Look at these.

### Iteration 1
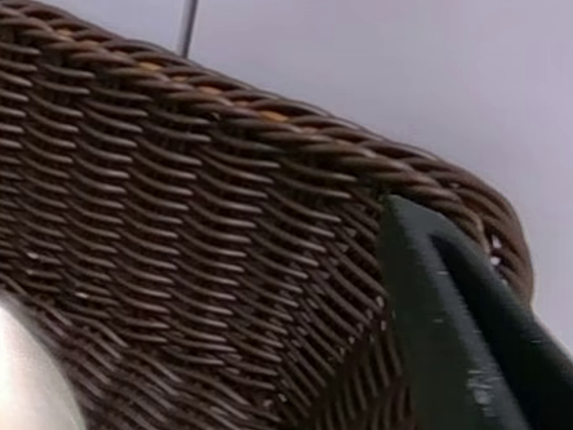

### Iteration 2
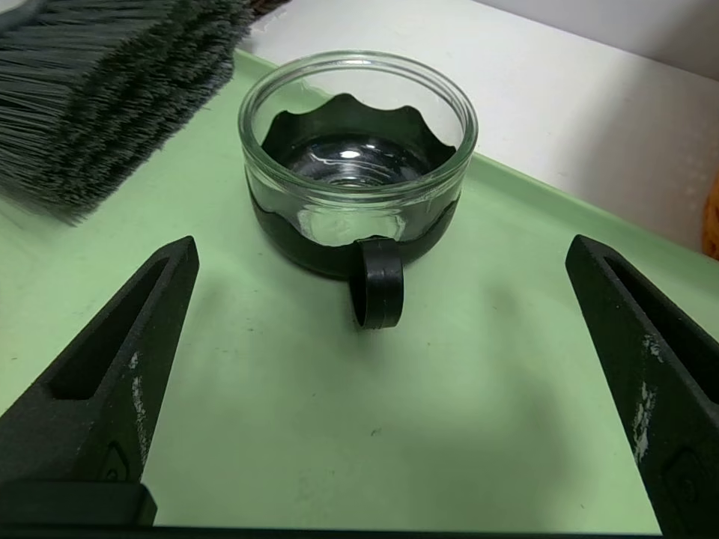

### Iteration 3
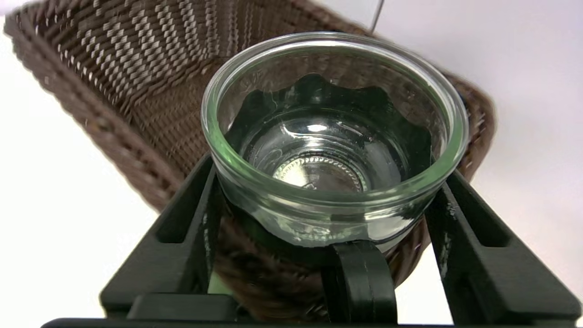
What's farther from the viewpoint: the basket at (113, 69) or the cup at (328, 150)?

The basket

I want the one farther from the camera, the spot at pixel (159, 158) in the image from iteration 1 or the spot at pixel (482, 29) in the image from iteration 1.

The spot at pixel (159, 158) in the image from iteration 1

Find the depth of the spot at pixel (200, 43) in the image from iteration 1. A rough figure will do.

11 inches

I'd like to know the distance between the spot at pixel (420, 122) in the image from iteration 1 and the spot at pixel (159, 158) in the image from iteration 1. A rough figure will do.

3 inches

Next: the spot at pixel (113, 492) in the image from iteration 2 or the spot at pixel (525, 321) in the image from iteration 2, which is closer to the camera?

The spot at pixel (113, 492) in the image from iteration 2

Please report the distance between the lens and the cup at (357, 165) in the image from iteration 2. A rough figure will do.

8 inches

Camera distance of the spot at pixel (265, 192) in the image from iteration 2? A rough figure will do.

6 inches

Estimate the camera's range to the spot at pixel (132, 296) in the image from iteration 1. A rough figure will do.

12 inches

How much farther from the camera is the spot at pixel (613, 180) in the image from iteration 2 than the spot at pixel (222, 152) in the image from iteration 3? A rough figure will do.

6 inches

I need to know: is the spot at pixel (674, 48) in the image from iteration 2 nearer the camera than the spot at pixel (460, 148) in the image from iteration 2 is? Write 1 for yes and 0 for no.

0

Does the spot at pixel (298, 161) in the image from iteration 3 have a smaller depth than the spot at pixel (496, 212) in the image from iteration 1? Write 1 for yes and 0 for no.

1

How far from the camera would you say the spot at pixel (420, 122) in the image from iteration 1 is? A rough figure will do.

10 inches

